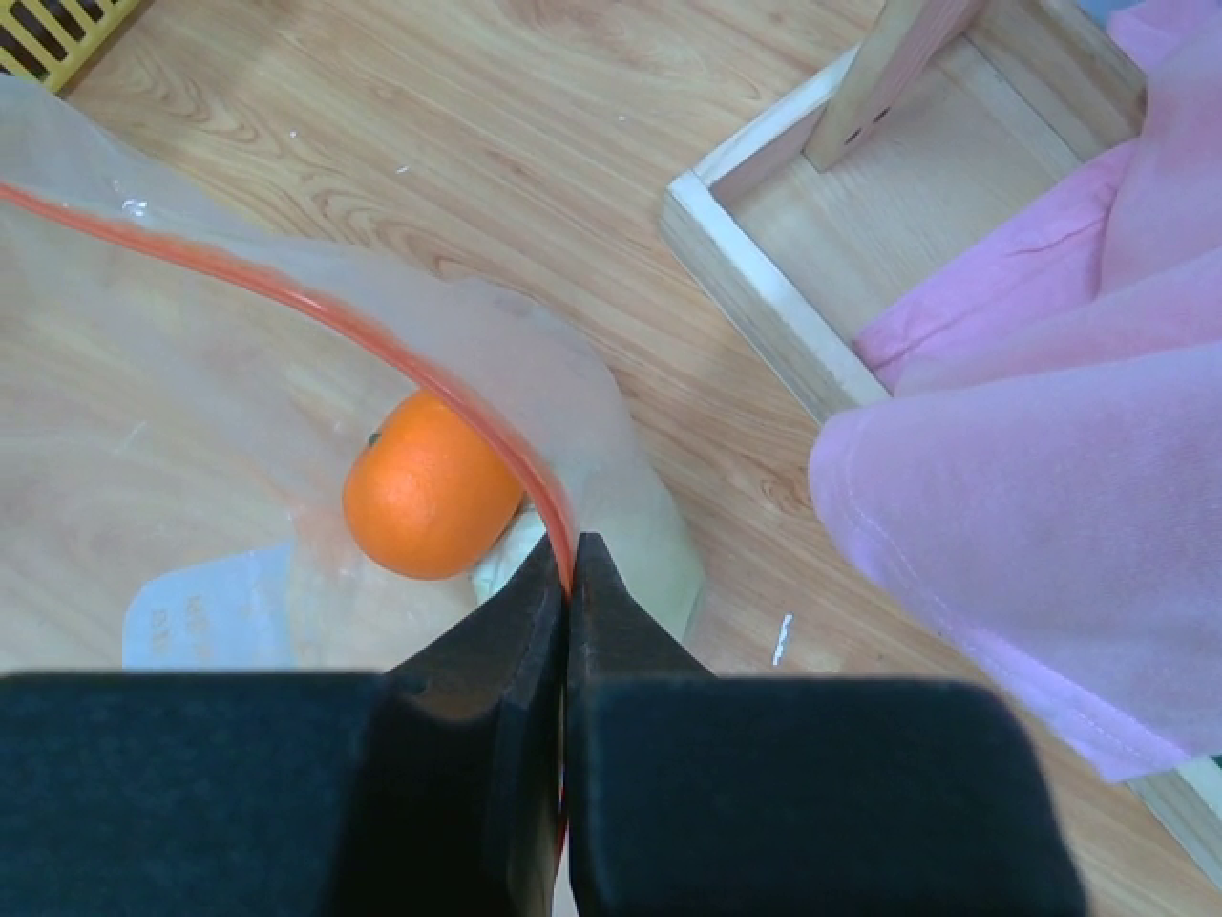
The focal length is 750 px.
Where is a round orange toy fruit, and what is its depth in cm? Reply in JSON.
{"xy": [430, 484], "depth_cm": 27.8}
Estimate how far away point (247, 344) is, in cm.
38.5
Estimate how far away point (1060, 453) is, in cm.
13.1
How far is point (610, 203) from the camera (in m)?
0.407
